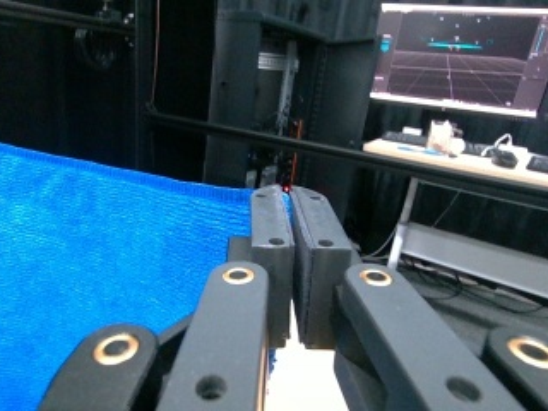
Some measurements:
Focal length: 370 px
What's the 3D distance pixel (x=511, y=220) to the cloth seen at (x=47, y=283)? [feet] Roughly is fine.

6 ft

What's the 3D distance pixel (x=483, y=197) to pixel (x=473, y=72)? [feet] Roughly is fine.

2 ft

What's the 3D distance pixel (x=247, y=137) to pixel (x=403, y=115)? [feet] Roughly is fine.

3 ft

